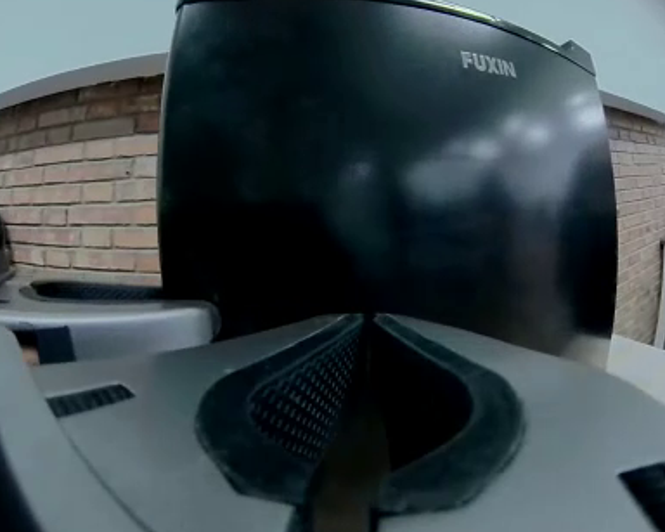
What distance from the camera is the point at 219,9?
0.103 m

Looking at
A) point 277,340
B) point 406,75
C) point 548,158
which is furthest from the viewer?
point 548,158

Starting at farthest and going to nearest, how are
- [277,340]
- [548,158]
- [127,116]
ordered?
[127,116], [548,158], [277,340]

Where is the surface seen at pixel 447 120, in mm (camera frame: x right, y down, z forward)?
(67, -82, 126)

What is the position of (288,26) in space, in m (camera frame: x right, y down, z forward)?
(-0.030, -0.131, 0.108)

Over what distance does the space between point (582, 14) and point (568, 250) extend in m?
1.235

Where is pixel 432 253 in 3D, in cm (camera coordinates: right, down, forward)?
(5.5, -0.5, 14.2)

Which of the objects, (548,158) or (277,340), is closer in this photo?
(277,340)

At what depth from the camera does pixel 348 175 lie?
0.429 feet

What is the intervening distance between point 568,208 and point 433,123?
5.43 inches

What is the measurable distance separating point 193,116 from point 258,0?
81 millimetres

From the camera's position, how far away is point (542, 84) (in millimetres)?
133

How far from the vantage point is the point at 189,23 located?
10.4 centimetres

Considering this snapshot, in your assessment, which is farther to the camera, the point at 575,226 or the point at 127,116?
the point at 127,116

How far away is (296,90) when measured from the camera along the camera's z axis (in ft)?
0.390

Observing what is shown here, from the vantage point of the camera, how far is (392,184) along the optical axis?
5.22 inches

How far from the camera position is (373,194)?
0.438 ft

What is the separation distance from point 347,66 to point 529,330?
0.694ft

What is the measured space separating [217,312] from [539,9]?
1149 mm

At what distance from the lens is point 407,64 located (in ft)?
0.382

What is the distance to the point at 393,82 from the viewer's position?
119mm

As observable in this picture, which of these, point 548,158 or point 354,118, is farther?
point 548,158

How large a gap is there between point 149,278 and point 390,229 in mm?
709
